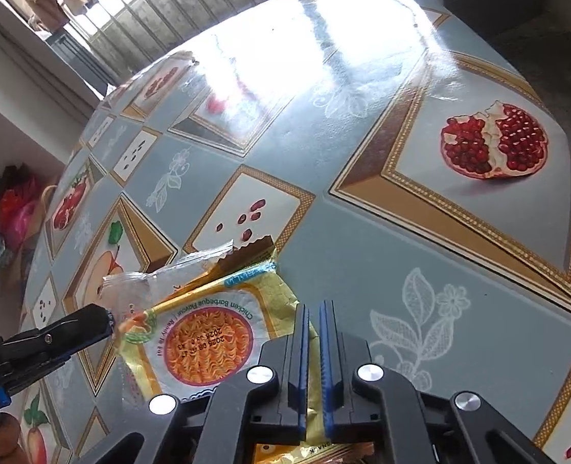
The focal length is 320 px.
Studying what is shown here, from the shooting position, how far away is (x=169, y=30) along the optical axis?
2.034 metres

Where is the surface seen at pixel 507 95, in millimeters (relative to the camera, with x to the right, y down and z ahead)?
(130, -83, 141)

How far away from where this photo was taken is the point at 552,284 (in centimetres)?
9.4

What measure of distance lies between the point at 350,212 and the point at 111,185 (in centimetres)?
28.1

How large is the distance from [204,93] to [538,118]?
0.291 metres

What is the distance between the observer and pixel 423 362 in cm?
11.0

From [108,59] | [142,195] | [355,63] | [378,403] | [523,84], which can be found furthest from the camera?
[108,59]

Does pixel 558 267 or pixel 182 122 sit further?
pixel 182 122

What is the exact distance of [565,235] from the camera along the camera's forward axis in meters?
0.099

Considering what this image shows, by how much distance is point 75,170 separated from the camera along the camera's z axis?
1.401ft

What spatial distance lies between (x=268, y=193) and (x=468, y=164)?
0.114 metres

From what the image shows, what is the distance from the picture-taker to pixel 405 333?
0.389 ft

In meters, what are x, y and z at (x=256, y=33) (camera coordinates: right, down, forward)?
(-0.037, -0.227, 0.311)

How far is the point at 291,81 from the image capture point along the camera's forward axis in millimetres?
234

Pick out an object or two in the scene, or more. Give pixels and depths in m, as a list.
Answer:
- yellow noodle packet (212, 334): 0.139 m

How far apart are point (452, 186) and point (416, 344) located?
2.98 inches

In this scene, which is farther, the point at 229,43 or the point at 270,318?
the point at 229,43

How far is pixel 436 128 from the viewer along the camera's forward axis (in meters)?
0.154
